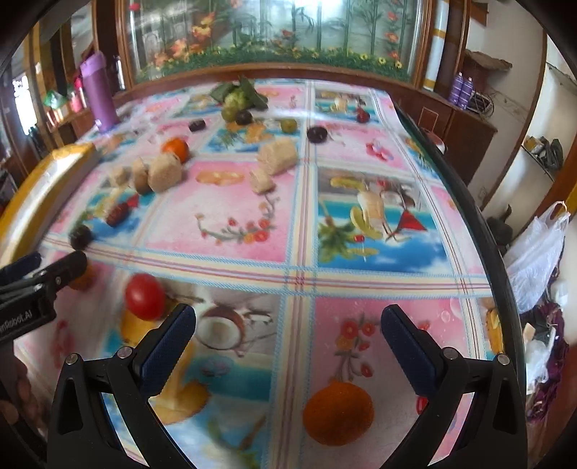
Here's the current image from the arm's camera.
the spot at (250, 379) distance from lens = 11 cm
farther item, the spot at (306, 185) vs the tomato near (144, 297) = The spot at (306, 185)
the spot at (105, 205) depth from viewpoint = 19 cm
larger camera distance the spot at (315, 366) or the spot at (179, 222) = The spot at (179, 222)
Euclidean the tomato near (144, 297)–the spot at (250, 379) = 8 cm
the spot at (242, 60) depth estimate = 91 cm
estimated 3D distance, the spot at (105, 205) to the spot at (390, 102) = 54 cm
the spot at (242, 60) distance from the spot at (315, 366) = 137 cm
